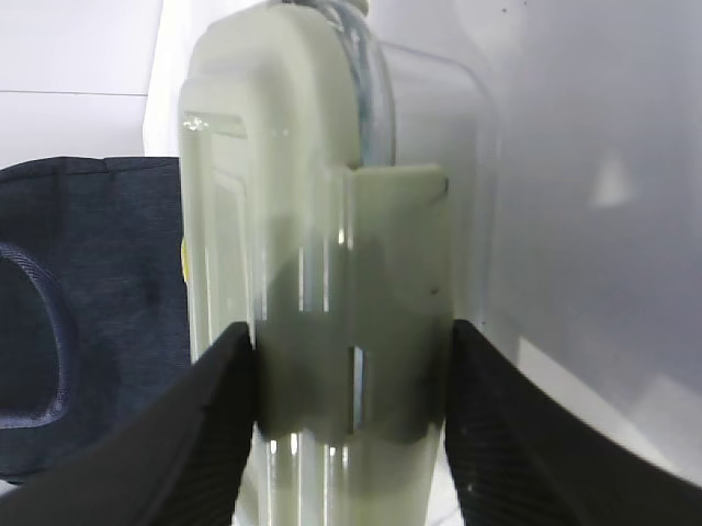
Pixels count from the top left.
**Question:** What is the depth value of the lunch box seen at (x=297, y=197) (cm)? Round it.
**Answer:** ~10 cm.

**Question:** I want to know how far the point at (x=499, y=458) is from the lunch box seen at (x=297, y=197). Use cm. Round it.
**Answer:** ~5 cm.

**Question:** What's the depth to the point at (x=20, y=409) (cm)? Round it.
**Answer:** ~35 cm.

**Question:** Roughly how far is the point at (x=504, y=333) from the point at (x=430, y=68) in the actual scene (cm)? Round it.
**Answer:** ~7 cm.

